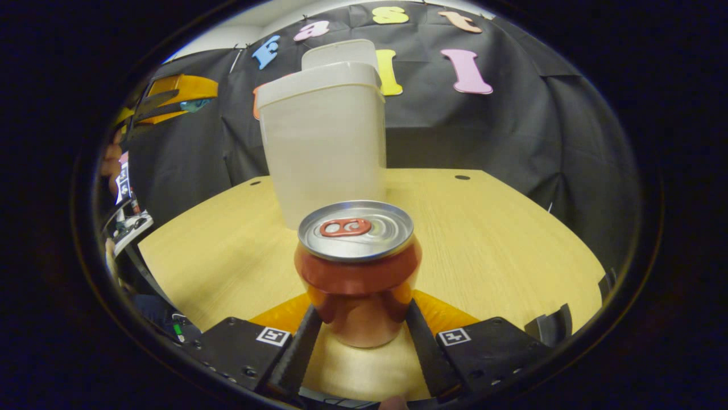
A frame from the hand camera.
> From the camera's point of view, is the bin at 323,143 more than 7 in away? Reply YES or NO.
YES
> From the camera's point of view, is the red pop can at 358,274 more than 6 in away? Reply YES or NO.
NO
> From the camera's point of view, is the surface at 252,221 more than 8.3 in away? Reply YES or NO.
YES
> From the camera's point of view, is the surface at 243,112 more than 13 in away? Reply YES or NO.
YES
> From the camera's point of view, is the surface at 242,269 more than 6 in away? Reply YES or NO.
YES
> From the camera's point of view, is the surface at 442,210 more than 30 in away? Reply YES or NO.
NO
